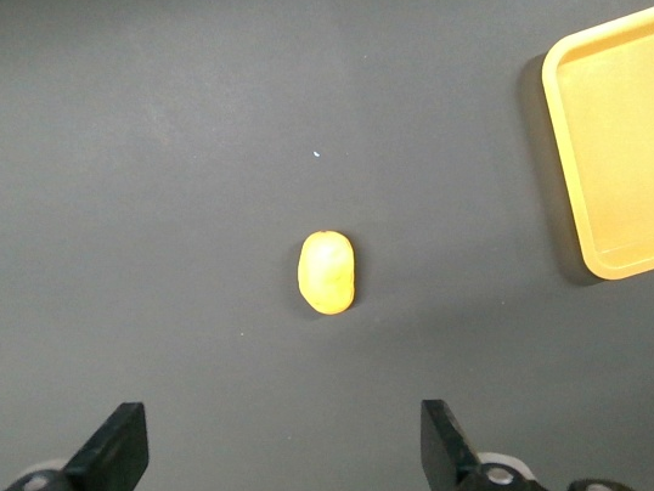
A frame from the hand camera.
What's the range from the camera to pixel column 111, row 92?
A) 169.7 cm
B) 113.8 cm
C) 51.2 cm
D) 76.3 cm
C)
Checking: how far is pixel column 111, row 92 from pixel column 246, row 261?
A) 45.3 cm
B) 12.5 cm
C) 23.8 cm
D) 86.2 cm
C)
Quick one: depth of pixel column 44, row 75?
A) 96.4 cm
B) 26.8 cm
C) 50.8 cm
C)
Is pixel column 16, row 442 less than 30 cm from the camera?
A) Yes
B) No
B)
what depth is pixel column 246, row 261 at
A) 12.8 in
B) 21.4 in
B)
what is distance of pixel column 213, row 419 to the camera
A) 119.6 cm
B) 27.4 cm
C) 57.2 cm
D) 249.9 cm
C)
